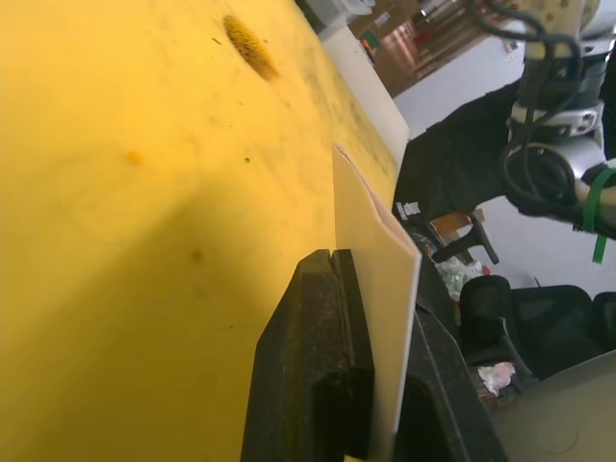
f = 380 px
depth of pixel column 319, row 192 - 21.5cm
distance camera to pixel column 593, row 115 - 30.4cm
foreground pick, pixel column 146, row 30 vs pixel column 355, row 140 - Pixel column 146, row 30
pixel column 38, row 121 z-depth - 9.9cm
camera range to pixel column 310, row 221 - 19.4cm
